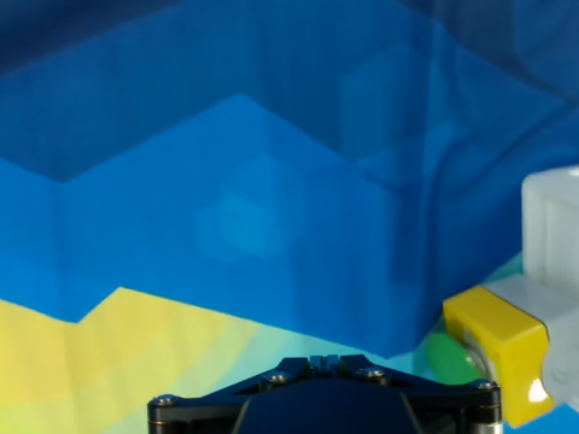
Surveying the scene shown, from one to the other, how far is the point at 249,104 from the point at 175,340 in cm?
15.4

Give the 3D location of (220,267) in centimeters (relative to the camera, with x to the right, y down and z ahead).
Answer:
(-4.3, 3.1, 34.3)

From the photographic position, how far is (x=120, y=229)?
320 mm

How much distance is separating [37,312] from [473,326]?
0.27 metres

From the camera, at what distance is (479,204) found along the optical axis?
38.3 centimetres

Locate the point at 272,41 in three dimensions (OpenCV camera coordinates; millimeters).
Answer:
(-10, -100, 314)

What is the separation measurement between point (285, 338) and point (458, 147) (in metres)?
0.18

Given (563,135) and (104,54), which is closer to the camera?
(104,54)

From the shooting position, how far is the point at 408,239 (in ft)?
1.23

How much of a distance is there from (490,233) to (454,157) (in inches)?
2.70

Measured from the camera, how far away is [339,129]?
1.112ft

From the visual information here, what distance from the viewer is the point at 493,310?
36.6 cm

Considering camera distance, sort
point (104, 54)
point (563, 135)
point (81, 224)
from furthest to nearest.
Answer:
point (563, 135) → point (81, 224) → point (104, 54)

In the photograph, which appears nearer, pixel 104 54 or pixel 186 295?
pixel 104 54

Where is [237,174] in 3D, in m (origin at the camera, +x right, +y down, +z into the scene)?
(-0.031, -0.026, 0.330)

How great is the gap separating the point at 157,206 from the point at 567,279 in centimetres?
28.3

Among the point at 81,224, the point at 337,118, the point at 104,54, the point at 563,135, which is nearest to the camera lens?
the point at 104,54

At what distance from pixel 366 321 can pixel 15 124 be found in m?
0.25

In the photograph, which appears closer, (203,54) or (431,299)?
(203,54)

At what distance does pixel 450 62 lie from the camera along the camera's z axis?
34.6 cm

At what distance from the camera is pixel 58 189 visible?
12.02 inches

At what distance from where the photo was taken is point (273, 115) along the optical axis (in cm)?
32.6

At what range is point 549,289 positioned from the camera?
37.5cm
